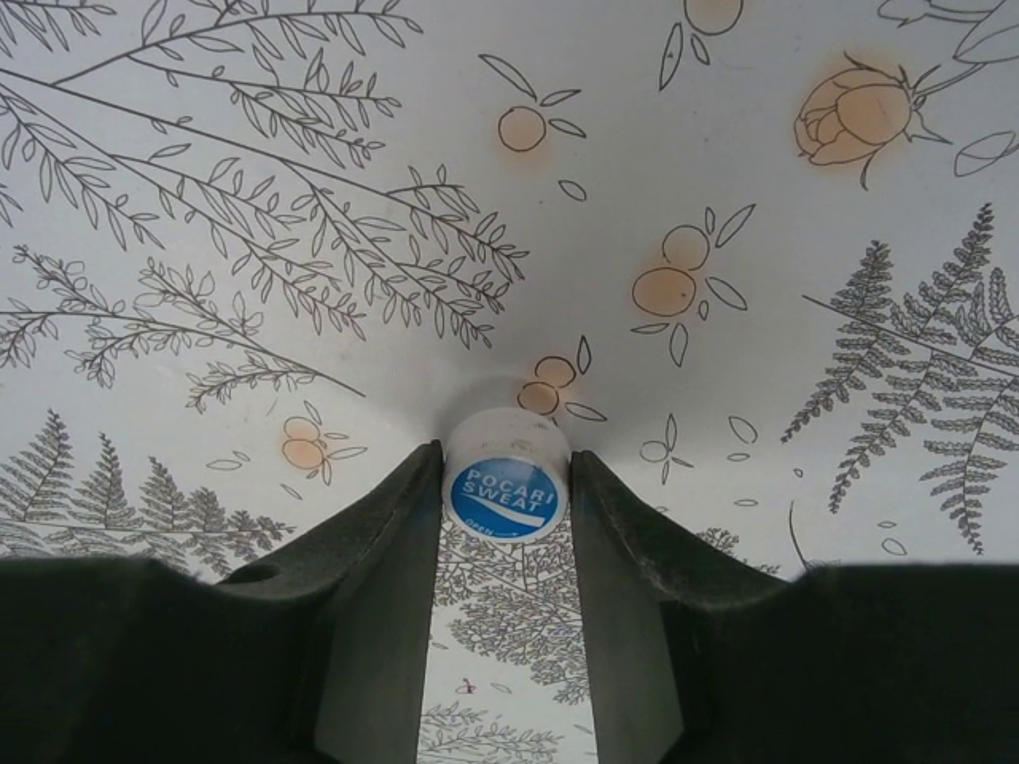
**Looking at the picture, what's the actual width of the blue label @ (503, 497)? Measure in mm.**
24 mm

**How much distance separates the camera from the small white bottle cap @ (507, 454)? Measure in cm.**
13.6 cm

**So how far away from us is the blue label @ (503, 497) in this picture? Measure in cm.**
14.0 cm

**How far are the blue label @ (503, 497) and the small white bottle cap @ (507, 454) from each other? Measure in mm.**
11 mm

